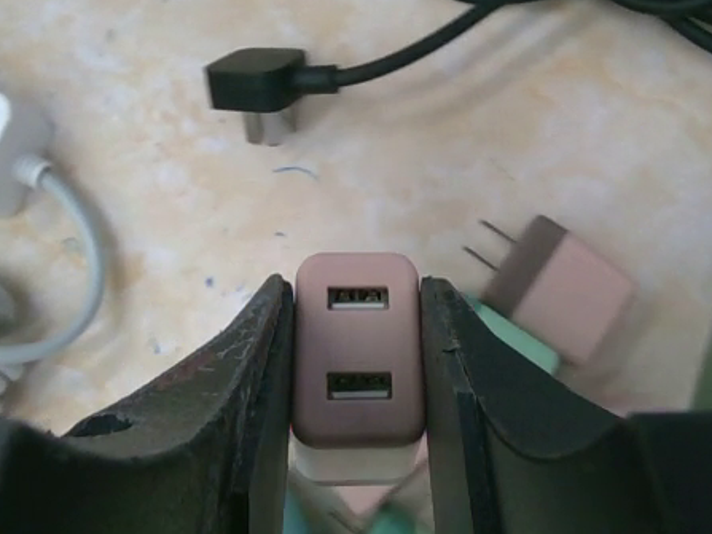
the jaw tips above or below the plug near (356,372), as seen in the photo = Above.
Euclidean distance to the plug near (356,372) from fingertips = 27 millimetres.
